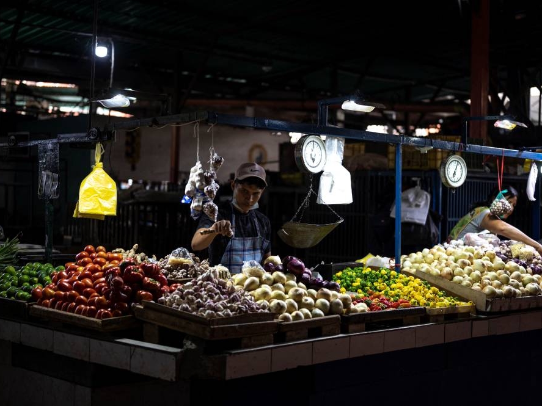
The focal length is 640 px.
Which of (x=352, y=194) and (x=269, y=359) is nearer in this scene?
(x=269, y=359)

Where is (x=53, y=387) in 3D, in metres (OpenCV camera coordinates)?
(-1.38, 1.17, 4.05)

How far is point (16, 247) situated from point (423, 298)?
378cm

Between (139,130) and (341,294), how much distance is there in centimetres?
1506

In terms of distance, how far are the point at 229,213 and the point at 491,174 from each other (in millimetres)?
5974

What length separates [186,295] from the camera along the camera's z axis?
3675 millimetres

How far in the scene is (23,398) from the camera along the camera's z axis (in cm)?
431

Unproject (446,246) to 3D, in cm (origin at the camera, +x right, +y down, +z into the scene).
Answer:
(182, 45, 657)

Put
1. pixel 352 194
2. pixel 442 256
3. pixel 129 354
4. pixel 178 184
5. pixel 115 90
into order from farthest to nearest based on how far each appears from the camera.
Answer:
pixel 178 184, pixel 352 194, pixel 442 256, pixel 115 90, pixel 129 354

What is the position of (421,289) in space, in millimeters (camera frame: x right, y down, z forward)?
(1195, 685, 5051)

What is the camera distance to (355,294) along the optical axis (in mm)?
4547

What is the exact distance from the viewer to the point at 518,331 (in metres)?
5.24

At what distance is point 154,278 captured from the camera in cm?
406

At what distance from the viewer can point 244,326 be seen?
3488 mm

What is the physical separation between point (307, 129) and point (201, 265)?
4.25 ft

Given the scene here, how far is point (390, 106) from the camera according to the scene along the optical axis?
51.4 feet

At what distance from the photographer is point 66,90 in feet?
58.6

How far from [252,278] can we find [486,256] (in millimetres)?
2806

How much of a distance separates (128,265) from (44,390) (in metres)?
1.00

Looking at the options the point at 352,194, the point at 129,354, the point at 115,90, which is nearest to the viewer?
the point at 129,354

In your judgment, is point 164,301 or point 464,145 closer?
point 164,301

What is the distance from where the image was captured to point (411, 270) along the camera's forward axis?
5.65m

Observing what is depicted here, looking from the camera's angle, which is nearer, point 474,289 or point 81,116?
point 474,289
